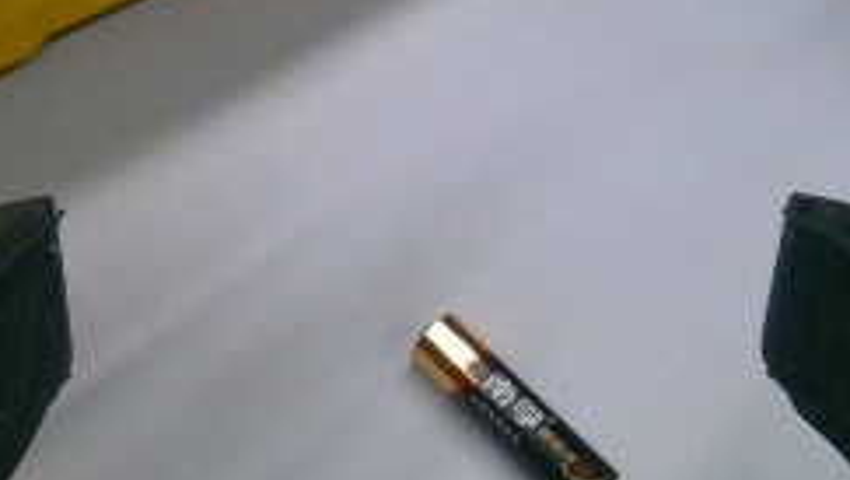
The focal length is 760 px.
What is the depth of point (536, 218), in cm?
20.7
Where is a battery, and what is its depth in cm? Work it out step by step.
Location: (456, 359)
Edge pixels: (494, 433), (534, 393)
Size in pixels = sqrt((534 - 494)**2 + (433 - 393)**2) = 57 px
True size ~ 1.2 cm
Distance = focal length * true size / size in pixels = 760 * 1.2 / 57 = 16.0 cm
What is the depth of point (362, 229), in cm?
20.1
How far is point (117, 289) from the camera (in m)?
0.186
